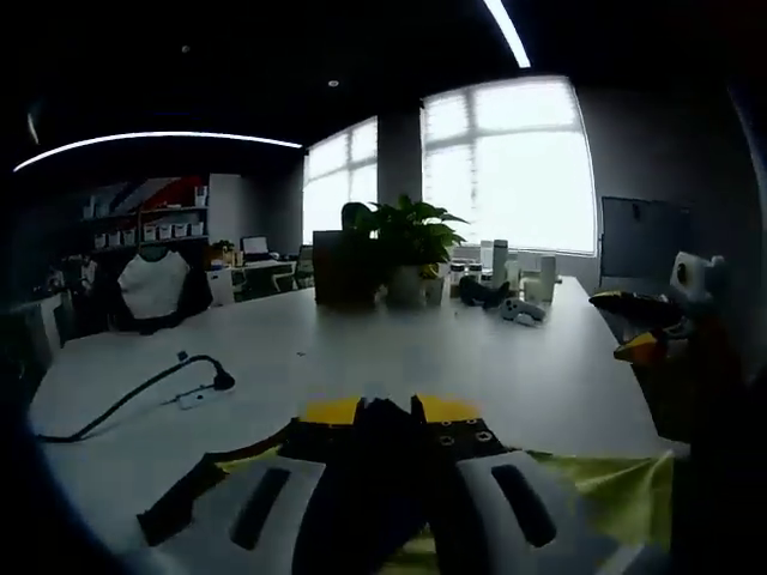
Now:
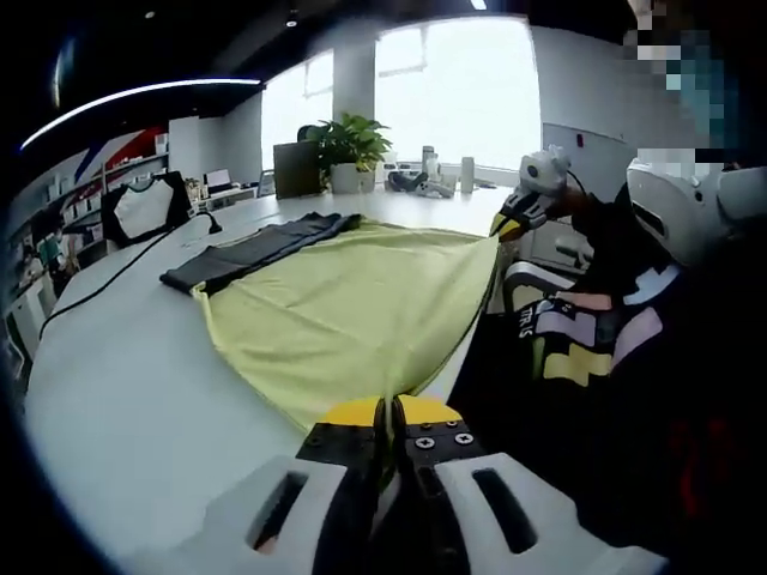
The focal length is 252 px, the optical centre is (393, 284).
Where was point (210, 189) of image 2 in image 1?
[245, 257]
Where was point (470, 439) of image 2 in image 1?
on the gripper
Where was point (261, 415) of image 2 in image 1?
out of view
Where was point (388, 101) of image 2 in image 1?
[437, 177]
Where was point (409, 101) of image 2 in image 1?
[458, 177]
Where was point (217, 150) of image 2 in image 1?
[256, 214]
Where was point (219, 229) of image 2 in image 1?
[229, 382]
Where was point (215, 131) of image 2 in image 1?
[255, 193]
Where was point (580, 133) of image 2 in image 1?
[638, 204]
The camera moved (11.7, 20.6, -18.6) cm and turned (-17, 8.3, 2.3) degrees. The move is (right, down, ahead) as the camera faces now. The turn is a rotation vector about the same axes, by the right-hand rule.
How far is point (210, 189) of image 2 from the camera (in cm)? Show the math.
Same point in image 1: (245, 257)
Lens distortion: too large to triangulate
Estimated depth ~ 240.4 cm
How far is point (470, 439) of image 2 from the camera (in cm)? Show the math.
Same point in image 1: it moves with the camera, so can't triangulate
Estimated depth ~ 6.8 cm
